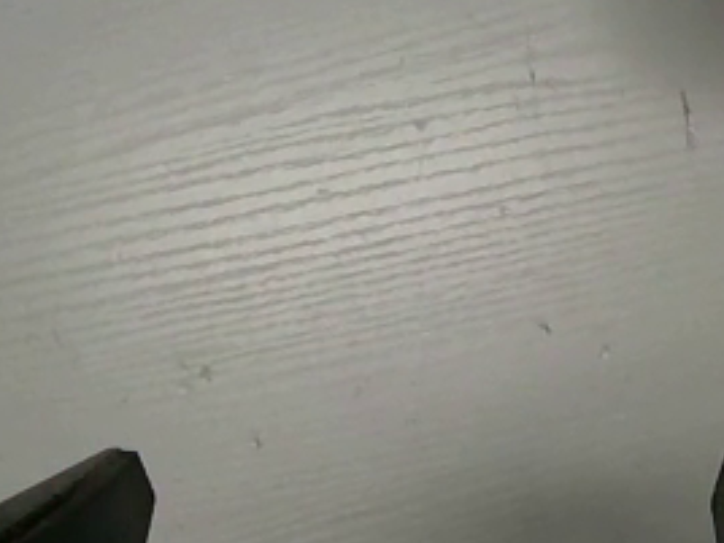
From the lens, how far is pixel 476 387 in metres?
0.274

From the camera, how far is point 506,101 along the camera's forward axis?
0.277 metres

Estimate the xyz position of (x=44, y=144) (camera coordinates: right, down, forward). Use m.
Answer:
(-0.083, -0.033, 0.293)

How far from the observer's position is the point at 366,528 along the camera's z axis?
27.6cm

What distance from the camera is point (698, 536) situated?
264mm

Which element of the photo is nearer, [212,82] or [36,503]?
[36,503]

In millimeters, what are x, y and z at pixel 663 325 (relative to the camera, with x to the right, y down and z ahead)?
(78, 14, 268)

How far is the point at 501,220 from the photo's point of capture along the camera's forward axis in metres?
0.275

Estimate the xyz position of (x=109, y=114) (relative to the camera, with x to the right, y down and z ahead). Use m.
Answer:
(-0.066, -0.041, 0.291)

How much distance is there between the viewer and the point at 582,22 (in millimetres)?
275

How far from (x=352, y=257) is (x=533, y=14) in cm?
7.8

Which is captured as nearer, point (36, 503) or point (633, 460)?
point (36, 503)

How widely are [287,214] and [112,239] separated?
0.155ft

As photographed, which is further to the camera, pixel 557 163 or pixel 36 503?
pixel 557 163

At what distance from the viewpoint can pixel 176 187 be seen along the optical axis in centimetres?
28.8

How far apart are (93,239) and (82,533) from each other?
17.1cm

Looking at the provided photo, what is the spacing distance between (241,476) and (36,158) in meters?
0.100

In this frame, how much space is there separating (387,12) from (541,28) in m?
0.040

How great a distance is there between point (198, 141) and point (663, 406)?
0.140 m

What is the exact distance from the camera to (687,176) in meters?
0.269

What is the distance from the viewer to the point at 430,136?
279mm
